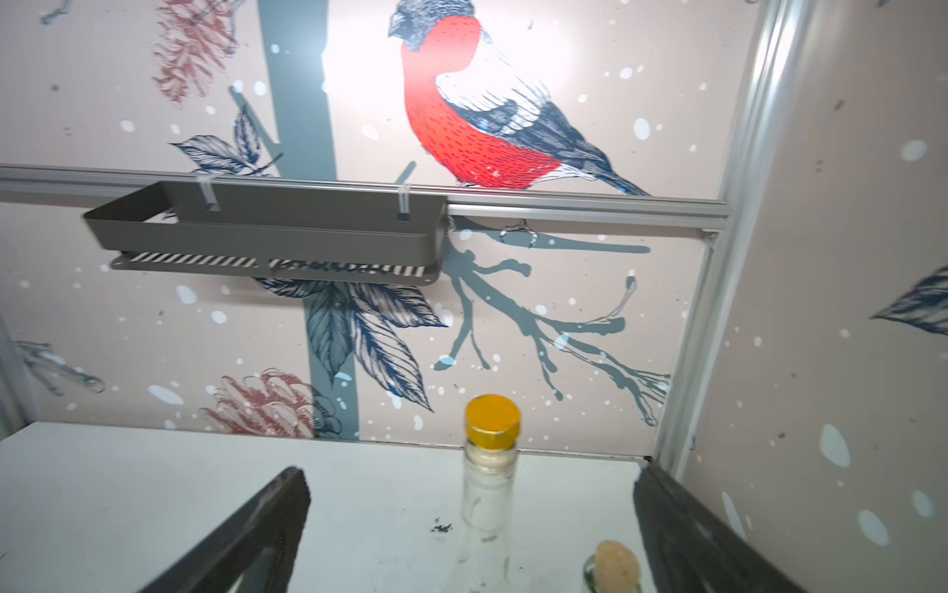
Would the upright gold-capped bottle @ (490,483) remain out ahead of the end effector after it moves 2.6cm forward? (Y/N) Answer: Y
For alignment with the upright gold-capped bottle @ (490,483), what lateral step should the arm take (cm)? Answer: right 0.9cm
